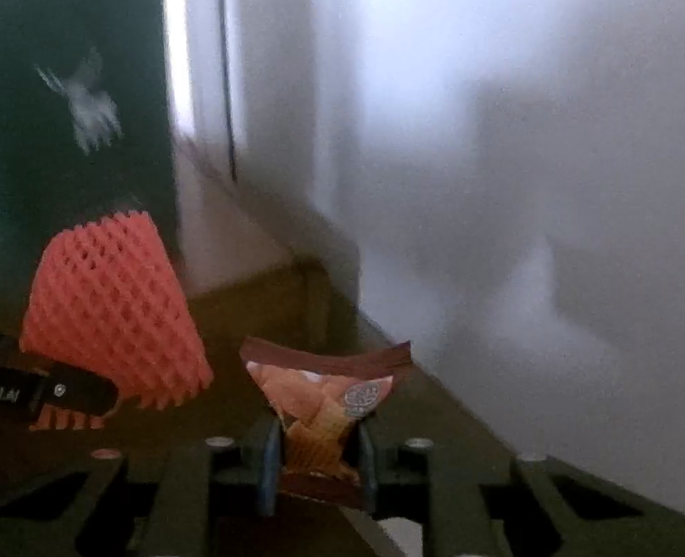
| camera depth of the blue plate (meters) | not found |
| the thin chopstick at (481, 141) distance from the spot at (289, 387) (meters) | can't see any thin chopstick |
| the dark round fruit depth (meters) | no dark round fruit in view |
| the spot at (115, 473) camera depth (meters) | 0.078 |
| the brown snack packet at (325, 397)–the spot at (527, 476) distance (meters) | 0.053 |
